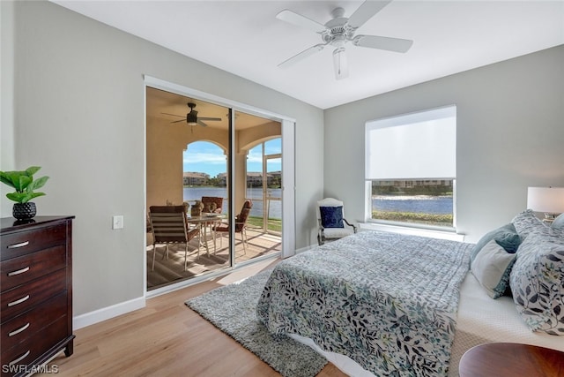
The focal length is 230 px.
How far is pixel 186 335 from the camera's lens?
2.02 metres

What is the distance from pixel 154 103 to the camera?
2793 mm

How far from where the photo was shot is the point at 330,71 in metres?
3.21

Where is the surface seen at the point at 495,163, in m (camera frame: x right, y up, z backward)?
(2.80, 0.32, -3.05)

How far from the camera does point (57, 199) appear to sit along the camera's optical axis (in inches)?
79.4

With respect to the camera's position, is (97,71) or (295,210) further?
(295,210)

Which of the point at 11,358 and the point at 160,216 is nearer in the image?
the point at 11,358

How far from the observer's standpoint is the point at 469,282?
5.50 feet

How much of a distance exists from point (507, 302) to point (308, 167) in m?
3.51

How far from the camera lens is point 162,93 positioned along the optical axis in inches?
109

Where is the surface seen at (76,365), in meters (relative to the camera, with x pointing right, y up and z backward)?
(-1.49, -1.27, -1.68)

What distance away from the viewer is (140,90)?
2.48m

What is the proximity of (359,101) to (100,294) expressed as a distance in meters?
4.67

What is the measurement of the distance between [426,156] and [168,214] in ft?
12.9

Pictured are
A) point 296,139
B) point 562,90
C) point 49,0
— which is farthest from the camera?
point 296,139

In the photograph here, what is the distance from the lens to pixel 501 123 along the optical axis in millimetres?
3000

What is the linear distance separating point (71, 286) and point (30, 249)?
450 millimetres

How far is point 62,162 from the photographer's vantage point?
204cm

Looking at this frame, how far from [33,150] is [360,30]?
317 cm

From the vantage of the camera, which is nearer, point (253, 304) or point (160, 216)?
point (253, 304)

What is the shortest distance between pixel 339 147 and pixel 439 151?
5.53ft

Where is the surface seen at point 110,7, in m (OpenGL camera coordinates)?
(-1.53, 1.61, -2.07)

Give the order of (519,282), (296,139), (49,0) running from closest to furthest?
(519,282)
(49,0)
(296,139)
